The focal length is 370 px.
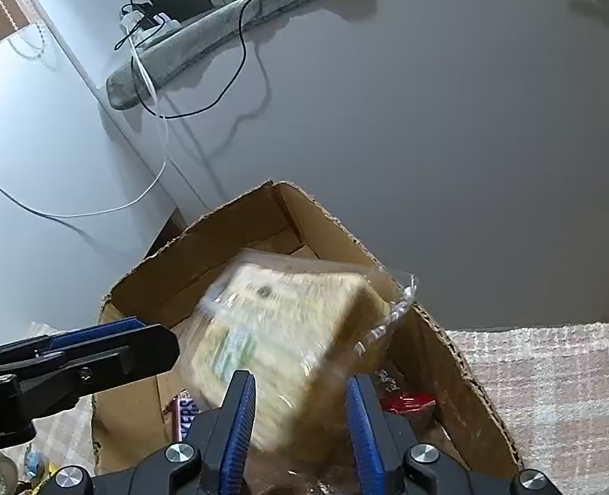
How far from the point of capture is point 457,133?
0.506 metres

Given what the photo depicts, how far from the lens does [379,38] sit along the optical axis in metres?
0.440

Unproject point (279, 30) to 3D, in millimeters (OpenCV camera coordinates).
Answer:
(-34, -314, 464)

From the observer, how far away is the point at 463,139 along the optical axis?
1.673ft

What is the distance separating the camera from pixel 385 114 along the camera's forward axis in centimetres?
52.1

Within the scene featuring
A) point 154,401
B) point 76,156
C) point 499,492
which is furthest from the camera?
point 76,156

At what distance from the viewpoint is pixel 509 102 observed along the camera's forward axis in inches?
17.48

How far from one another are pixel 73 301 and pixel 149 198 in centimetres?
27.6

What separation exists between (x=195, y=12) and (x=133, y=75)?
2.188 feet

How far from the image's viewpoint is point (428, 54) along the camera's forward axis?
43.8 centimetres

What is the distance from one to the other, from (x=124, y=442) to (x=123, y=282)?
0.413 ft

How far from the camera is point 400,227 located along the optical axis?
0.666m

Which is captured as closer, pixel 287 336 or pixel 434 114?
pixel 287 336

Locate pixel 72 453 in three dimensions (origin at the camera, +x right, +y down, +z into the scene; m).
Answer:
(-0.204, 0.173, 0.235)

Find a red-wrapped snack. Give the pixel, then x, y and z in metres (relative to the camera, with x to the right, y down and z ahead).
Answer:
(406, 403), at (0.047, 0.070, 0.151)

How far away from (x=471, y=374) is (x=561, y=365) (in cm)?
8.7

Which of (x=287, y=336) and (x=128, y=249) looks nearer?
(x=287, y=336)

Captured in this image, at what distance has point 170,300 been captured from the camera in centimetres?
28.2
